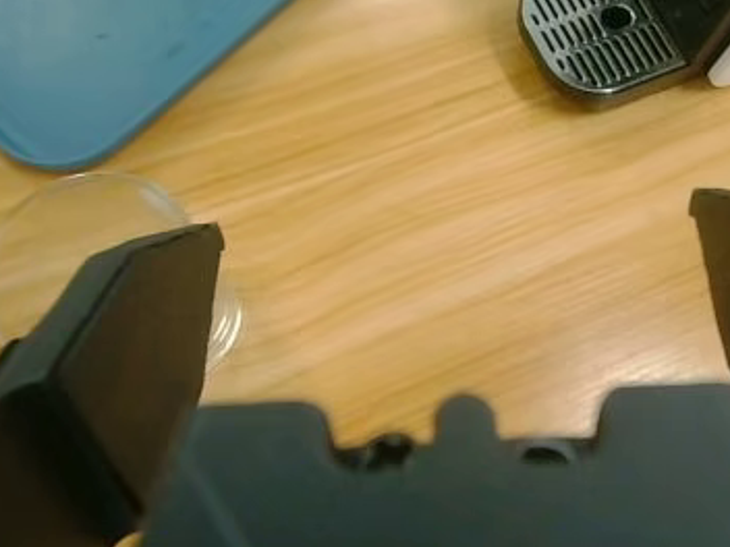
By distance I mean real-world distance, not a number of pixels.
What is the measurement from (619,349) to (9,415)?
27.9 cm

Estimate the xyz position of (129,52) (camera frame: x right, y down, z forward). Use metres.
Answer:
(-0.125, -0.119, 0.350)

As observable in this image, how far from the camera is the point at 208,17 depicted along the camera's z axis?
35.6 centimetres

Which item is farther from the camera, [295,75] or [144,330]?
[295,75]

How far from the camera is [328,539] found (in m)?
0.05

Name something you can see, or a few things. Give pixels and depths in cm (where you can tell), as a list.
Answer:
- drip tray [608,36]: 32.3 cm
- glass [81,255]

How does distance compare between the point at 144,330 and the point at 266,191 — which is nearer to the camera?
the point at 144,330

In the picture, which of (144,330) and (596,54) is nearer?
(144,330)

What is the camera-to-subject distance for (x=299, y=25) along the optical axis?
14.05 inches

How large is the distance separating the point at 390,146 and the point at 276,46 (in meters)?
0.09

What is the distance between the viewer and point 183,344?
10.9 cm

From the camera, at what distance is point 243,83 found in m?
0.35

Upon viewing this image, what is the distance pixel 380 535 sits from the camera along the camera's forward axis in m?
0.05

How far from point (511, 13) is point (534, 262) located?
0.512 ft

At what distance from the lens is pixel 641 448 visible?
0.05 meters

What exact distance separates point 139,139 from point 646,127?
0.28m

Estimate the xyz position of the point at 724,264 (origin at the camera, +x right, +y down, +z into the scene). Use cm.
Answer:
(6.3, -0.2, 10.1)

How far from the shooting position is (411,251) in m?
0.32
